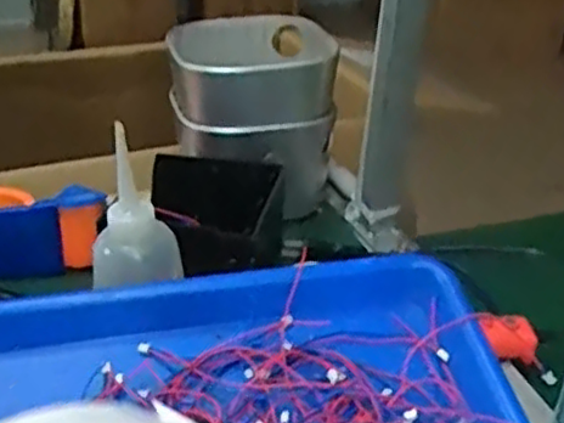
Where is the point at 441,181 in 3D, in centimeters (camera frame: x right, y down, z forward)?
(40.6, -7.6, 206.0)

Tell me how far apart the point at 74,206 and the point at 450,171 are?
1.58 meters

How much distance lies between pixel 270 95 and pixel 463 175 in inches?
60.82

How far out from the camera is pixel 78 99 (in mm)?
1149

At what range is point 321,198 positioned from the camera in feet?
2.49

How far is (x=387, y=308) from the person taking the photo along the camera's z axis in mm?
539

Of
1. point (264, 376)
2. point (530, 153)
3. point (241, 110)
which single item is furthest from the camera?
point (530, 153)

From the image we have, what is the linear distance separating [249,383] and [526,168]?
81.35 inches

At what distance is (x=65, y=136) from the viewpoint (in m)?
1.17

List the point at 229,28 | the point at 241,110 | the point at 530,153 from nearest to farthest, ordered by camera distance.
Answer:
1. the point at 241,110
2. the point at 229,28
3. the point at 530,153

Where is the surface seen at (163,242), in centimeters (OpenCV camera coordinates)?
(-7.7, 2.0, 52.8)

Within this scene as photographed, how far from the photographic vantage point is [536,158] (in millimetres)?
2432

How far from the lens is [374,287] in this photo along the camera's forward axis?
529 millimetres

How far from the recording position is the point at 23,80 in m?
1.09

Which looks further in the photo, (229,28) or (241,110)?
(229,28)

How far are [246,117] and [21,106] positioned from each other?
0.55 metres

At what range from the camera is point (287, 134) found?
691 mm

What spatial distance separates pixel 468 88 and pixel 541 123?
0.39 m

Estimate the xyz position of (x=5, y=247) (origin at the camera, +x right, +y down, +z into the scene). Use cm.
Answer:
(-22.0, 2.8, 64.1)

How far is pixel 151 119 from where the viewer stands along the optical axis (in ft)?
4.02

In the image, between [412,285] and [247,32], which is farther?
[247,32]

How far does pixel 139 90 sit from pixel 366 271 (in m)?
0.75

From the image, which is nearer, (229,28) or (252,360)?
(252,360)
